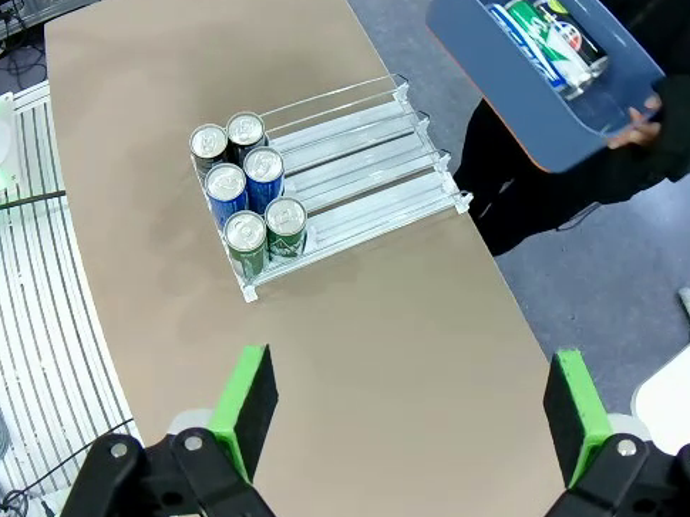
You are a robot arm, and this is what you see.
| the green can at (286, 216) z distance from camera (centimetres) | 61.7 |
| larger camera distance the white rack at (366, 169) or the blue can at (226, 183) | white rack |
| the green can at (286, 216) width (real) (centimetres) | 4.7 |
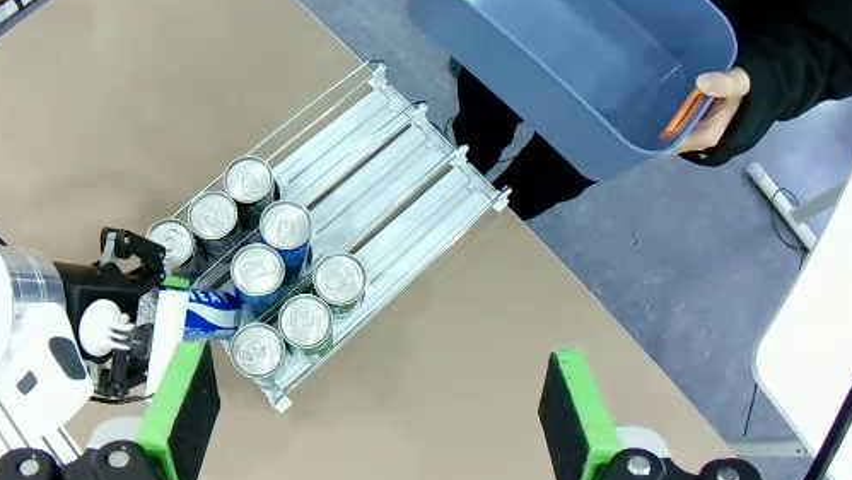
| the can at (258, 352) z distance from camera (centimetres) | 55.0 |
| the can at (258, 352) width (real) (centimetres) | 5.1 |
